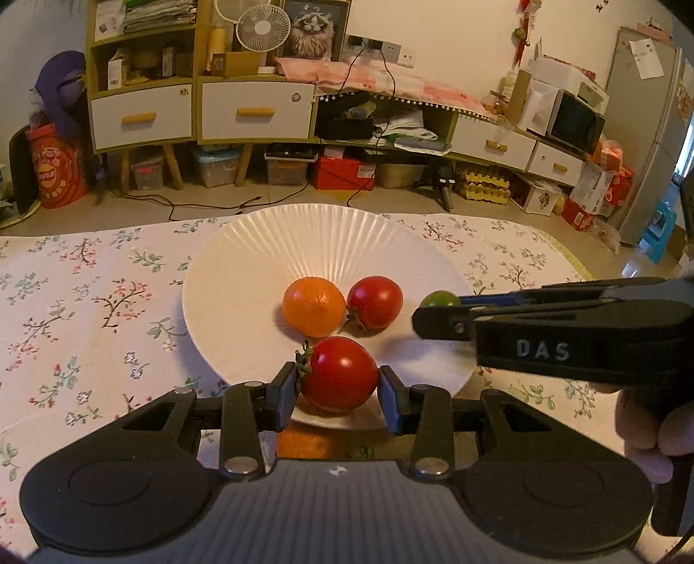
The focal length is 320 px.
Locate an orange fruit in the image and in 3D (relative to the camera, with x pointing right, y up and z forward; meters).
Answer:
(313, 306), at (-0.015, -0.006, 0.206)

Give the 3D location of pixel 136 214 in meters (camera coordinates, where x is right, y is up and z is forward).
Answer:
(-0.658, 0.269, 0.890)

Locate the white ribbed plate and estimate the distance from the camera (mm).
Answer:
[243, 277], 233 mm

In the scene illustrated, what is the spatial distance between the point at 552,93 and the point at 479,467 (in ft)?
5.299

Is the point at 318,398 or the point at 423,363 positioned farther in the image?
the point at 423,363

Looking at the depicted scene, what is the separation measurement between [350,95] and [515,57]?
100.3 cm

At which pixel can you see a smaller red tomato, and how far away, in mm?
(375,302), 224 mm

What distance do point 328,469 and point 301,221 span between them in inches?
9.63

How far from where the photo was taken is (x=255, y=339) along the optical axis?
0.199 metres

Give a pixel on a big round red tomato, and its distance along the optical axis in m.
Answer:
(339, 374), 0.135 m

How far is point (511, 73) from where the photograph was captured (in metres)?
1.094

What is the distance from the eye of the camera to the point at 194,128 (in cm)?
86.8

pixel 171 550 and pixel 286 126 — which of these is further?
pixel 286 126

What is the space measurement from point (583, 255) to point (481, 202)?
599mm

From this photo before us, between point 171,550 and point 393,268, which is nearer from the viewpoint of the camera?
point 171,550

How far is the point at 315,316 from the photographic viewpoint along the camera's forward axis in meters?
0.207

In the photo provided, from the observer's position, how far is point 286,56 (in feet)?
3.167

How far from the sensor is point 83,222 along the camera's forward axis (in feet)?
2.717

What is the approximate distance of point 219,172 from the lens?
40.71 inches

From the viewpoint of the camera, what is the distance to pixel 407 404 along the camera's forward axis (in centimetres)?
10.4

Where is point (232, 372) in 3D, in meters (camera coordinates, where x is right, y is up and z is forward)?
(-0.054, -0.039, 0.159)
